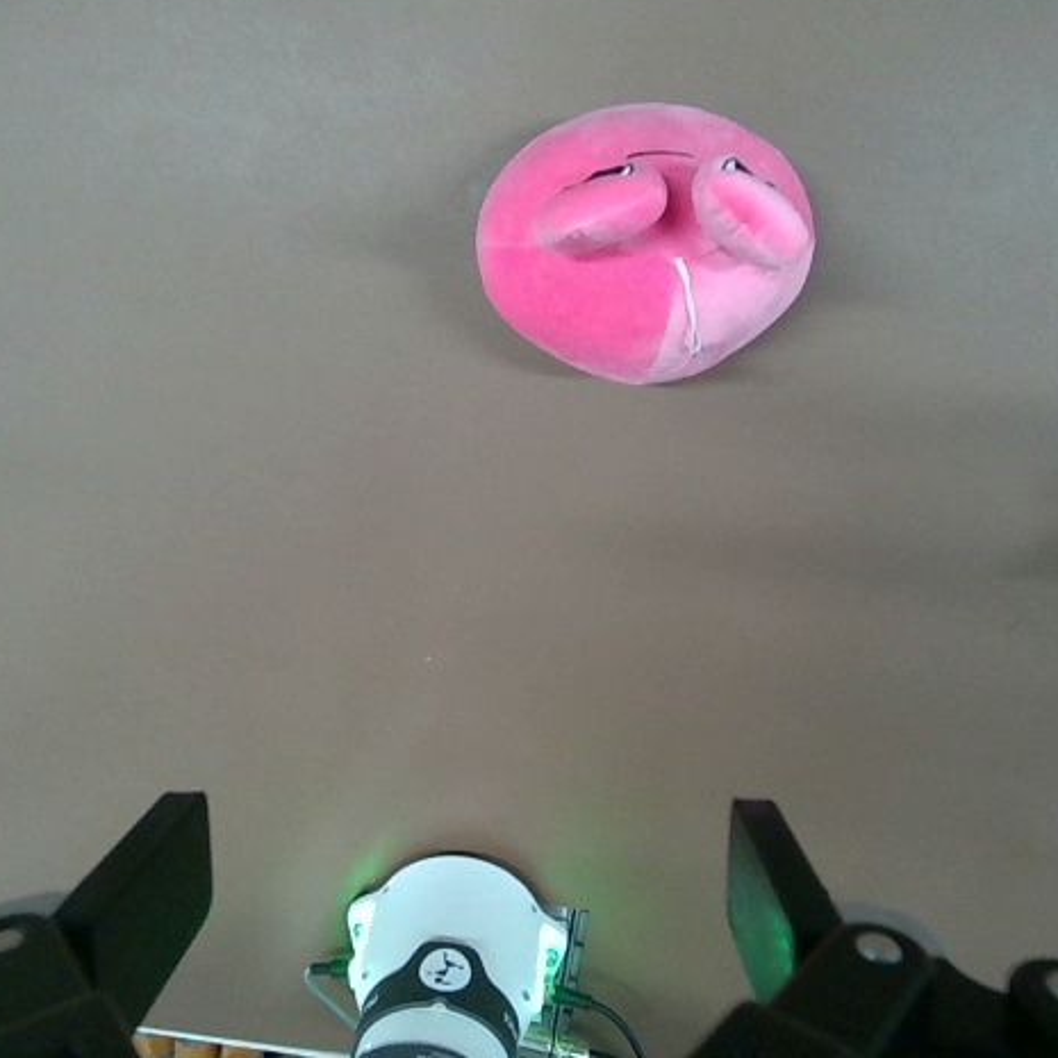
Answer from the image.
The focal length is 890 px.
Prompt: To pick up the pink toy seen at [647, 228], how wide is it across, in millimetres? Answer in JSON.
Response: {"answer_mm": 169}

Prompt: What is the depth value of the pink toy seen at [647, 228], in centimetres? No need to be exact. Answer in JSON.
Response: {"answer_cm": 42}

